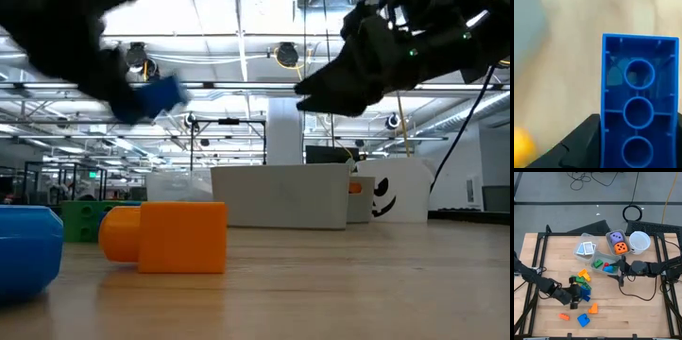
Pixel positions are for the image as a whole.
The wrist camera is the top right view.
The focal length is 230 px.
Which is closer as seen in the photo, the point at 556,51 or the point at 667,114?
the point at 667,114

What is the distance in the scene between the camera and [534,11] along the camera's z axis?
28.5cm

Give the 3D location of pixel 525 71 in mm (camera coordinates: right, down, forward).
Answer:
(-89, -15, 285)

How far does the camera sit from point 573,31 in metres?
0.308

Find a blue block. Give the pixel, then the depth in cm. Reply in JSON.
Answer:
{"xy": [639, 116], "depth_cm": 9.3}

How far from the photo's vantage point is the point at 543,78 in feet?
0.902

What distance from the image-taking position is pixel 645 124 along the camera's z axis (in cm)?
8.6

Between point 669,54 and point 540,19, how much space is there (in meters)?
0.246

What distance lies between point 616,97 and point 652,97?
16 millimetres

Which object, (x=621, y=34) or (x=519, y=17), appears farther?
(x=519, y=17)

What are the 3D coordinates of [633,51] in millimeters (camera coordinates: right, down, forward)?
(16, -14, 99)

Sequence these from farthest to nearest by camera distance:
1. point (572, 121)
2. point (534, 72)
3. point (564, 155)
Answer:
1. point (534, 72)
2. point (572, 121)
3. point (564, 155)

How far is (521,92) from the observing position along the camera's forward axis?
0.270 m

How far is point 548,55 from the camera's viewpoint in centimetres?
29.3

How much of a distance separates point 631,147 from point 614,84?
2.7 cm

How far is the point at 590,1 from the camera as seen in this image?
0.335m

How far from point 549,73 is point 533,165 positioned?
0.727ft

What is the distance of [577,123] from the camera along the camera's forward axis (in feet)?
0.782
